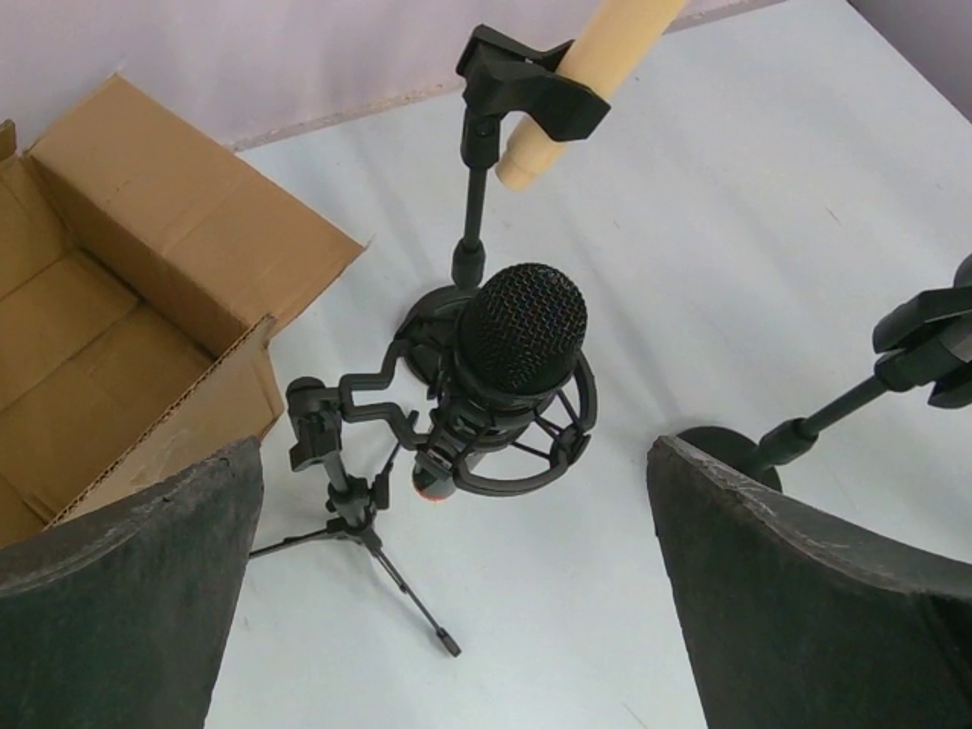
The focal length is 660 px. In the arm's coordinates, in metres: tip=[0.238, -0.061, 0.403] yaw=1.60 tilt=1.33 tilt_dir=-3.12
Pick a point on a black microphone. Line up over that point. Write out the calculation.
Black microphone: at (511, 357)
Going straight down, the gripper lands at: (446, 616)
Error right in the image ≈ 0.023 m
Error up in the image ≈ 0.060 m
Image right, in the arm's axes = (cos(yaw), sin(yaw)) = (cos(1.60), sin(1.60)) = (-0.029, 1.000)
Image up, in the arm's axes = (-sin(yaw), cos(yaw)) = (-1.000, -0.029)
Move = error right × image right + error up × image up = 0.023 × (-0.029, 1.000) + 0.060 × (-1.000, -0.029) = (-0.061, 0.021) m
Goal = tip + move = (0.238, -0.061) + (-0.061, 0.021) = (0.177, -0.040) m
Distance to move = √((-0.061)² + 0.021²) = 0.065 m
Already lined up (within 0.02 m)? 0.065 ≥ 0.02, so no
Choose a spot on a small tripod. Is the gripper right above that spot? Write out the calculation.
Small tripod: at (315, 436)
Going straight down, the gripper lands at: (446, 616)
Error right in the image ≈ -0.054 m
Error up in the image ≈ 0.041 m
Image right, in the arm's axes = (cos(yaw), sin(yaw)) = (cos(1.60), sin(1.60)) = (-0.029, 1.000)
Image up, in the arm's axes = (-sin(yaw), cos(yaw)) = (-1.000, -0.029)
Move = error right × image right + error up × image up = -0.054 × (-0.029, 1.000) + 0.041 × (-1.000, -0.029) = (-0.039, -0.055) m
Goal = tip + move = (0.238, -0.061) + (-0.039, -0.055) = (0.199, -0.116) m
Distance to move = √((-0.039)² + (-0.055)²) = 0.067 m
Lined up (within 0.02 m)? 0.067 ≥ 0.02, so no
